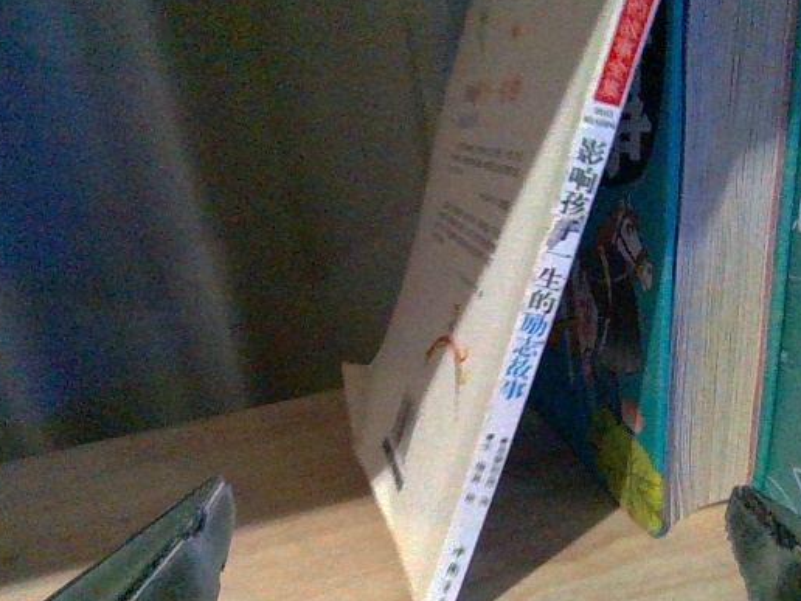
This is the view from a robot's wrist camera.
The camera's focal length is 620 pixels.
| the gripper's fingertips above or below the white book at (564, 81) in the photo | Below. |
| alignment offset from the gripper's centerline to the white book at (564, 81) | Right 2.4cm, up 5.7cm. |
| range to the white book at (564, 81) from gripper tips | 10.1cm. |
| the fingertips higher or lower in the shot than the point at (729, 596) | Higher. |
